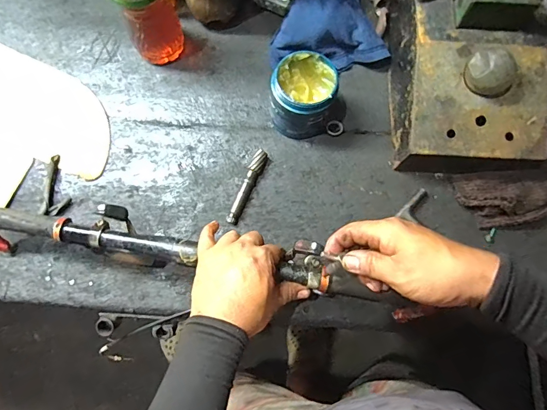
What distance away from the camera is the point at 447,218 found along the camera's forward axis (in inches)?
23.39

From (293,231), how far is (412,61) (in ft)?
0.962

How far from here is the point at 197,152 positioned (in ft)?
1.958

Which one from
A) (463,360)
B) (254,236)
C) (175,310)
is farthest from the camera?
(463,360)

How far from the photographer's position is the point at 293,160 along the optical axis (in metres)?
0.599

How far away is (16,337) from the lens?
4.131ft

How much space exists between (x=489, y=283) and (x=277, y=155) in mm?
335

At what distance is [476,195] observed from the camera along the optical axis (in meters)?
0.571

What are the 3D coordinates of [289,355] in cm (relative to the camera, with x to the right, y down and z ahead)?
(4.8, 48.5, 128.6)

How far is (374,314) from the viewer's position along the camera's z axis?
0.550 m

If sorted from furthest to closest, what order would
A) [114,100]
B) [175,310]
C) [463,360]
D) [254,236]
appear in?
[463,360], [114,100], [175,310], [254,236]

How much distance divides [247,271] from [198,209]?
183mm

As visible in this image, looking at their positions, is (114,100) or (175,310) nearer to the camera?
(175,310)

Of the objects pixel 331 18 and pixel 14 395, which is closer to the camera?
pixel 331 18

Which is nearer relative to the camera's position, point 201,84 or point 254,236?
point 254,236

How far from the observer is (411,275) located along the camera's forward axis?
375mm

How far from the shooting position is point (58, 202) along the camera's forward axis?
0.570 metres

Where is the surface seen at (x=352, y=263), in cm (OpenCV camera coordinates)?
(8.1, 6.1, 41.7)

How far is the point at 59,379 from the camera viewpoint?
1.274 metres

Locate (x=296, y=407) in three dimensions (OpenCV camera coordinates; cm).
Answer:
(3.4, 32.3, 64.2)

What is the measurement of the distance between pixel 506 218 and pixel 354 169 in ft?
0.735

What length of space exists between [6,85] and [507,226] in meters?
0.809

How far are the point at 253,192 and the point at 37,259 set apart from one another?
33.7 centimetres
